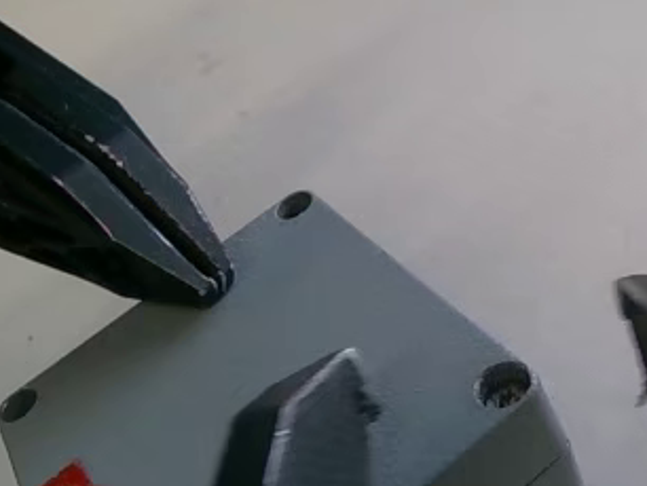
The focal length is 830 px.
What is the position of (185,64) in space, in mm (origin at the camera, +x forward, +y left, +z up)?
(360, 56, 73)

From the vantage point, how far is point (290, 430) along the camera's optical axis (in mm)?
84

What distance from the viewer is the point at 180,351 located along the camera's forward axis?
0.434 ft

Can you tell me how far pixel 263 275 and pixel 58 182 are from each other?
0.039 meters

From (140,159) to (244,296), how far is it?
0.112ft

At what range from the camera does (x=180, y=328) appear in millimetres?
136

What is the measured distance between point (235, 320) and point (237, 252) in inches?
0.52

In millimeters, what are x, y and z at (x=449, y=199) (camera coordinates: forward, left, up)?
(233, -36, 12)

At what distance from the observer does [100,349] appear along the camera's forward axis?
13.7cm

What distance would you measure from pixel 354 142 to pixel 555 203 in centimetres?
8.1

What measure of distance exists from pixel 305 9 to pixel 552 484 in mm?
276

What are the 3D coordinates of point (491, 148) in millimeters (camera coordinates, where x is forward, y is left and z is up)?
(240, -49, 27)

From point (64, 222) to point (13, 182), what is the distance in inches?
0.40

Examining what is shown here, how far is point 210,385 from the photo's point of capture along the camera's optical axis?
12.6 centimetres

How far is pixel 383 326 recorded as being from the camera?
11.8cm

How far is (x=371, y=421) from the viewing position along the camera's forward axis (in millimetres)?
106

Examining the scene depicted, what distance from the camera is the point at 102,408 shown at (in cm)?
13.0

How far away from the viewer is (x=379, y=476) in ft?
0.329
